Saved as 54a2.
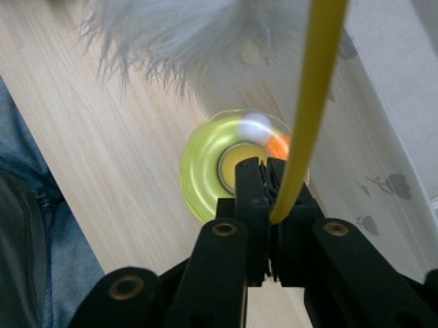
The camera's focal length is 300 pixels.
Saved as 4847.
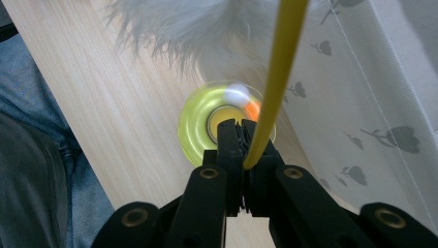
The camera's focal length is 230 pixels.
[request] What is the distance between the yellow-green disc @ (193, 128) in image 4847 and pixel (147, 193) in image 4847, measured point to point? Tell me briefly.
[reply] ~188mm
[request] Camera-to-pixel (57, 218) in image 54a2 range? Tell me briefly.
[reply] Roughly 430mm from the viewpoint.
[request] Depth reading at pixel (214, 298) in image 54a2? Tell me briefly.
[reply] It's about 53mm away.
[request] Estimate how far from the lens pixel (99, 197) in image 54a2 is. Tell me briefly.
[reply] It's about 366mm away.
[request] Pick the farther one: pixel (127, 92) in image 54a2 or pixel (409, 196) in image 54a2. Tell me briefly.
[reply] Probably pixel (127, 92) in image 54a2.
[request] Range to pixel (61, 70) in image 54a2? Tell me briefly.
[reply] Somewhere near 365mm.
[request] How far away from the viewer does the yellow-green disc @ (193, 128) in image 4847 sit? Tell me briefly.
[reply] I'd say 175mm.
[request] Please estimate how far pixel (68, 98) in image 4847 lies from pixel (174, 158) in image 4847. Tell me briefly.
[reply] About 169mm apart.
